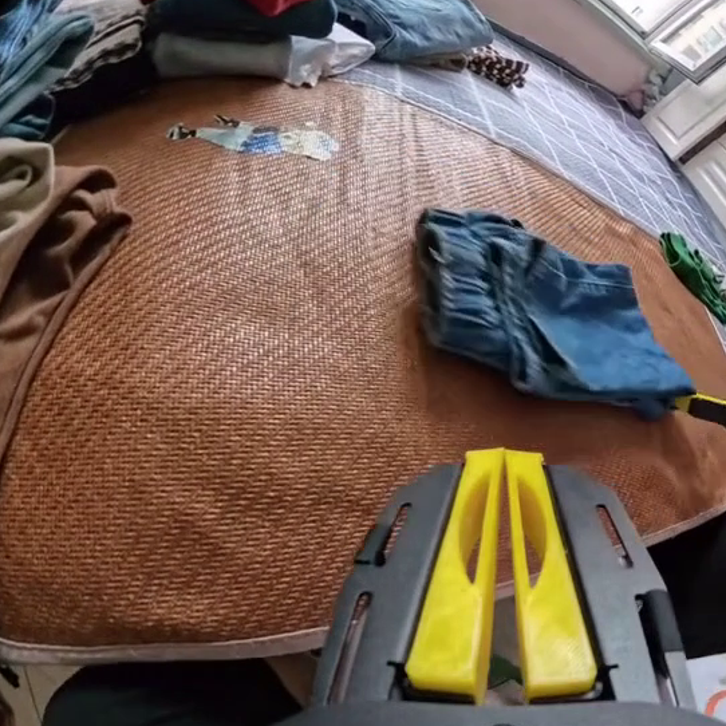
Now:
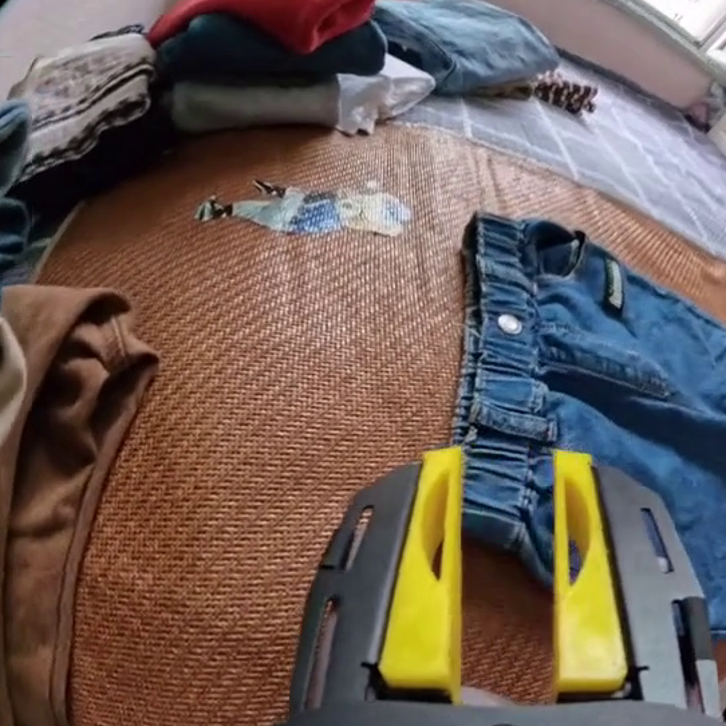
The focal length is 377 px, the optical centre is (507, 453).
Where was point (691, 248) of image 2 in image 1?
[598, 206]
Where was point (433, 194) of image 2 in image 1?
[359, 134]
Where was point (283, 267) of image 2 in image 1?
[233, 173]
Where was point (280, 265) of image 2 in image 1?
[231, 172]
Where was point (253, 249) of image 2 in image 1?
[211, 160]
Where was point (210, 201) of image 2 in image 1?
[179, 126]
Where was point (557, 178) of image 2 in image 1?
[474, 135]
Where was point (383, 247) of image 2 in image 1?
[313, 167]
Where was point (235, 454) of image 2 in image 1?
[183, 282]
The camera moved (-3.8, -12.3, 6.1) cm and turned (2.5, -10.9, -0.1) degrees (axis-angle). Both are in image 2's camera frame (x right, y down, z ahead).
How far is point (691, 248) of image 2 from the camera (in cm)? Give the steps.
Match in image 1: (598, 206)
Lens distortion: too large to triangulate
Depth by eye ≈ 75.2 cm
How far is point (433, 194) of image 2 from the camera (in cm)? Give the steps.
Match in image 1: (359, 134)
Lens distortion: too large to triangulate
Depth by eye ≈ 39.3 cm
